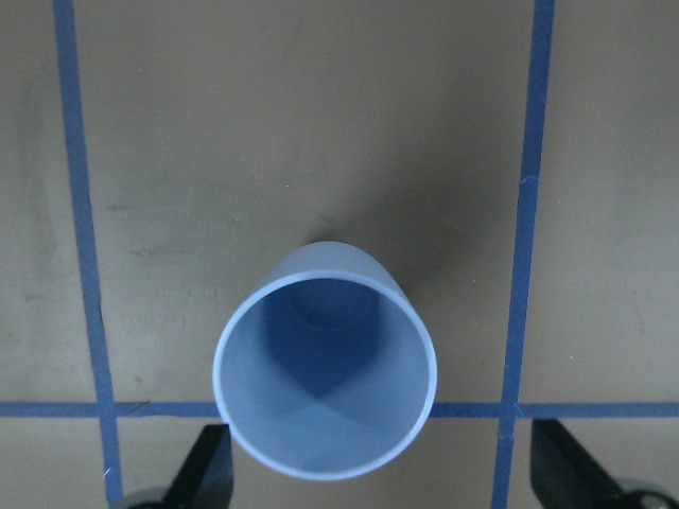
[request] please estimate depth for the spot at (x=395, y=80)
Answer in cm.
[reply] 24.6cm
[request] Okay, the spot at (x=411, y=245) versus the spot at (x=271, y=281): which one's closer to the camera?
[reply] the spot at (x=271, y=281)
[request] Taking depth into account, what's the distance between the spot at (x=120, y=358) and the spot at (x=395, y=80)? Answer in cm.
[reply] 21.4cm
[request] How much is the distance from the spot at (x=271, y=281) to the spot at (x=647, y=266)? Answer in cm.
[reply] 21.8cm
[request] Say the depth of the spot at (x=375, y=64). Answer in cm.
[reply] 24.4cm
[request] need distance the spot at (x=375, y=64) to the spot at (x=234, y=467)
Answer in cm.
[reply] 24.2cm
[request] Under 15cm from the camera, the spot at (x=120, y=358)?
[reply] no
